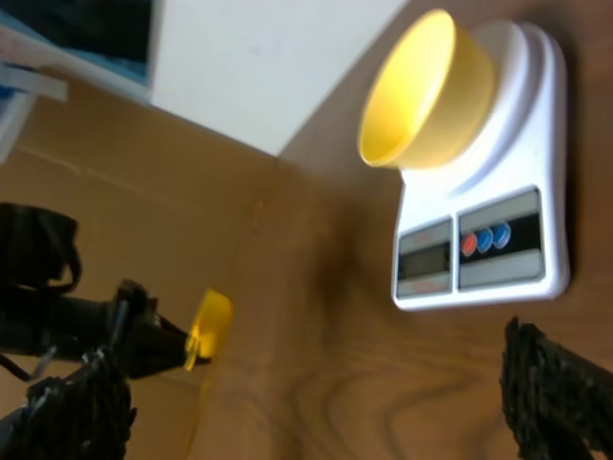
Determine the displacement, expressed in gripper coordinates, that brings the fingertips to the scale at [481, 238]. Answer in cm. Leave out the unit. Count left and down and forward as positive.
-12.0, 5.5, 17.9
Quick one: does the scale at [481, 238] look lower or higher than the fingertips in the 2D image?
higher
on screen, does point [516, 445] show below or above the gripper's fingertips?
below
